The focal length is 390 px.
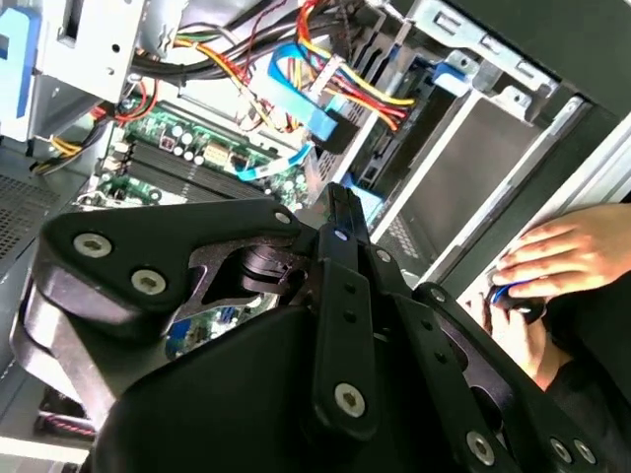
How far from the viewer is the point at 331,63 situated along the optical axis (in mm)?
170

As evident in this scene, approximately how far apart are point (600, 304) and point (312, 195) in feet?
1.903

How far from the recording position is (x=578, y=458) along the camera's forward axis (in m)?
0.080

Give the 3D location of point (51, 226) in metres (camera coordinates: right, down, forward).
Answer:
(-0.048, -0.002, 0.070)

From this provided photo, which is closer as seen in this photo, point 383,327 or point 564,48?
point 383,327

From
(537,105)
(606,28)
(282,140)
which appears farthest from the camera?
(282,140)

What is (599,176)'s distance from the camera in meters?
0.416

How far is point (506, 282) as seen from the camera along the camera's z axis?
1.468 ft

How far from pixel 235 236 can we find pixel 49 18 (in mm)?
136

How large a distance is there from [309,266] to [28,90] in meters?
0.152

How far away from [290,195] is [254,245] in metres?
0.266

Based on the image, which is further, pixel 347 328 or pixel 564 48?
pixel 564 48

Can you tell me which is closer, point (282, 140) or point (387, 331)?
point (387, 331)

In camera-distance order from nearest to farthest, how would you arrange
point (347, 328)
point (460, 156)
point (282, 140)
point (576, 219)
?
point (347, 328)
point (460, 156)
point (282, 140)
point (576, 219)

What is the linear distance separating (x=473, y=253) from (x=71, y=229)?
209 mm

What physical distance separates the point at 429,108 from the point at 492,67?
0.035 m

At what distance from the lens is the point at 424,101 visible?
18.9cm

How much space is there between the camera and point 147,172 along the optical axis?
34.0 centimetres

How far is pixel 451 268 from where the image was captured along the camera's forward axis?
234 millimetres

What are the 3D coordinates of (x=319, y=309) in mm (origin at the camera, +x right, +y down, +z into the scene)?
(1, 16, 84)

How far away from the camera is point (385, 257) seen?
128 millimetres

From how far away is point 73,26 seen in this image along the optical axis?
0.160m

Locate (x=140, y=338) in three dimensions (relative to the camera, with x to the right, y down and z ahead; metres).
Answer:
(-0.031, 0.019, 0.069)
